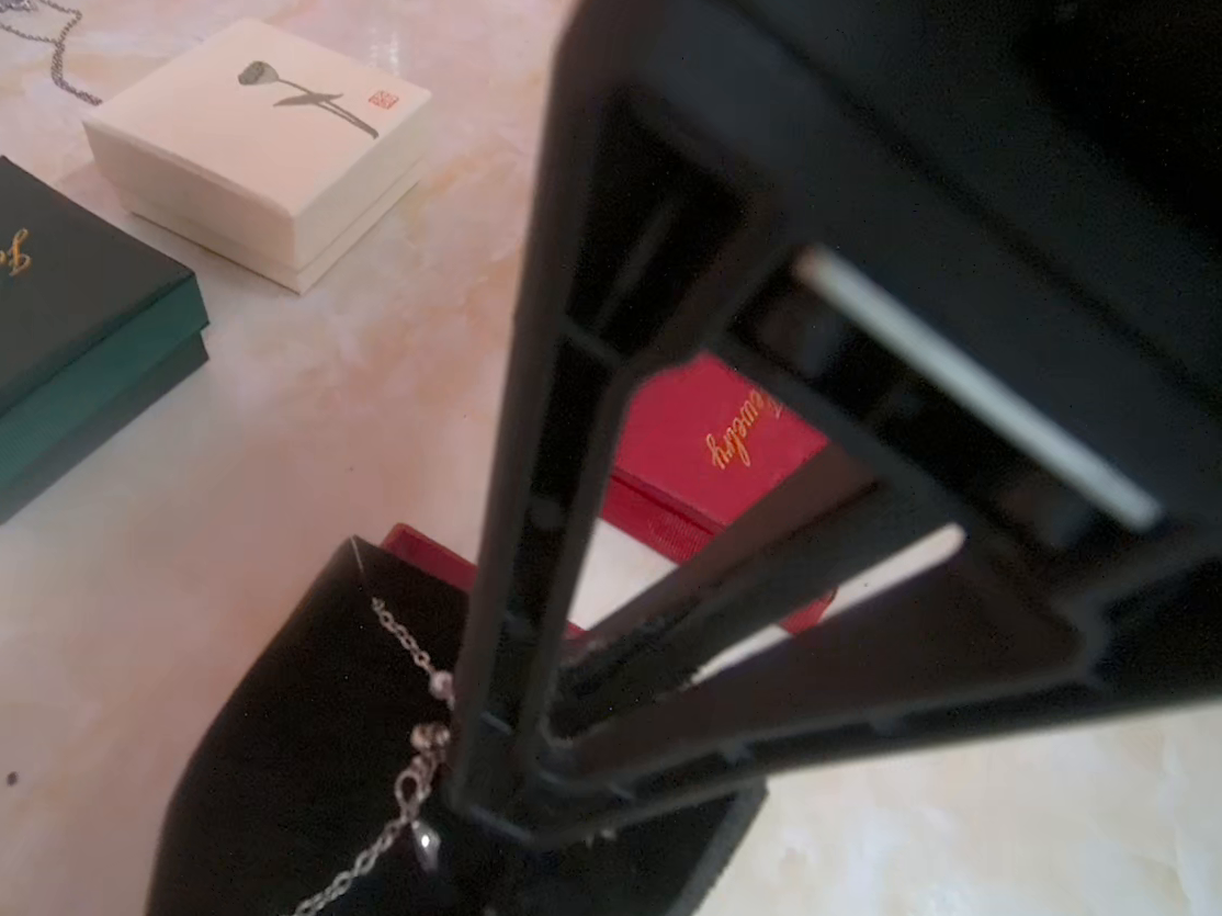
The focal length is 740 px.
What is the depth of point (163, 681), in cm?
18.9
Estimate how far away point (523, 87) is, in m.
0.356
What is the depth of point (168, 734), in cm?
18.2
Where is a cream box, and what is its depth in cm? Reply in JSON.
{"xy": [264, 147], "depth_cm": 25.1}
